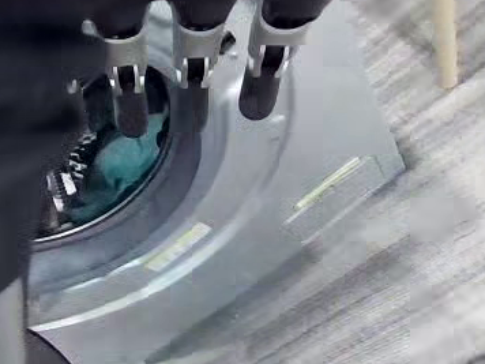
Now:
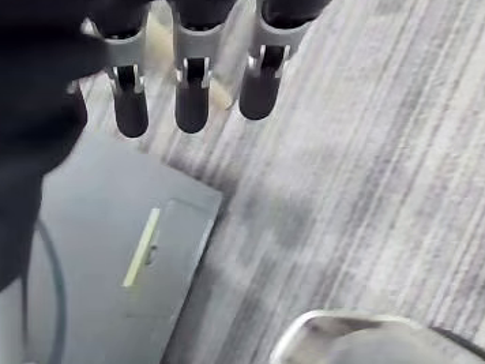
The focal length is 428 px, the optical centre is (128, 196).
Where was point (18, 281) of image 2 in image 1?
on the gripper
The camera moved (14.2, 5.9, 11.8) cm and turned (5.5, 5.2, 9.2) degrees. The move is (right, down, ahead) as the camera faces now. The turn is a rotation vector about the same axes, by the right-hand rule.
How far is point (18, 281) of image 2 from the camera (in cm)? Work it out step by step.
Same point in image 1: it moves with the camera, so can't triangulate
Depth ≈ 8.0 cm
